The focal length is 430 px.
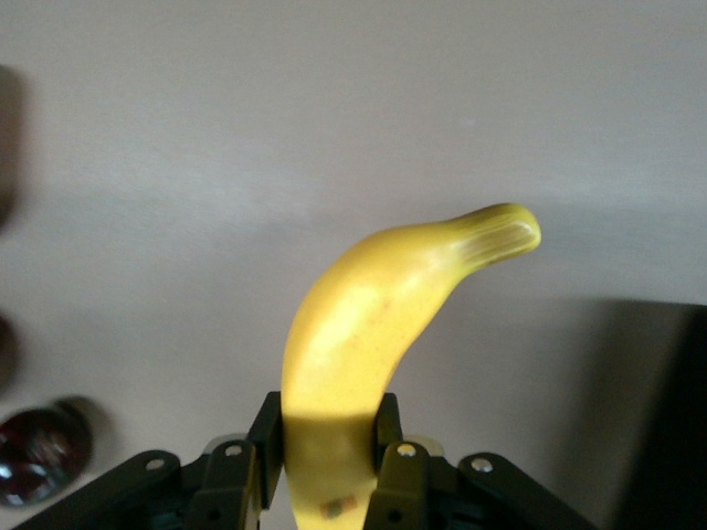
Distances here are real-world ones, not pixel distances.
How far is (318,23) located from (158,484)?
26.0 cm

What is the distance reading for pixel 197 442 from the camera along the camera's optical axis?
11.98 inches

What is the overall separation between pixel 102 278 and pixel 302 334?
21.9cm

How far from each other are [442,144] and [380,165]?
4.1cm

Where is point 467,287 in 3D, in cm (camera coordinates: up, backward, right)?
(-1.2, -28.2, 7.3)

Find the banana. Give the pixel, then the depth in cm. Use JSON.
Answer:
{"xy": [375, 331], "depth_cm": 13.1}

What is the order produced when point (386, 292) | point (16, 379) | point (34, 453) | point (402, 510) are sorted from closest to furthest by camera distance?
1. point (402, 510)
2. point (386, 292)
3. point (34, 453)
4. point (16, 379)

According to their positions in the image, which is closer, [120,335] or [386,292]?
[386,292]

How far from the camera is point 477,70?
263 mm

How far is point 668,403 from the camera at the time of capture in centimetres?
28.7

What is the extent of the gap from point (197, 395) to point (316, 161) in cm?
18.1

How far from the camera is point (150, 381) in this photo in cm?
29.9

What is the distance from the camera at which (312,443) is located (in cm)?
13.3

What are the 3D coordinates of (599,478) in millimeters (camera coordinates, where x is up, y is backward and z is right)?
(-146, -297, 170)

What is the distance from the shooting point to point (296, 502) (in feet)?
0.457

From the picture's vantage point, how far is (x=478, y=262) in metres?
0.138

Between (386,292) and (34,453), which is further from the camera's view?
(34,453)

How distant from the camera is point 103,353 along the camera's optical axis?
298mm
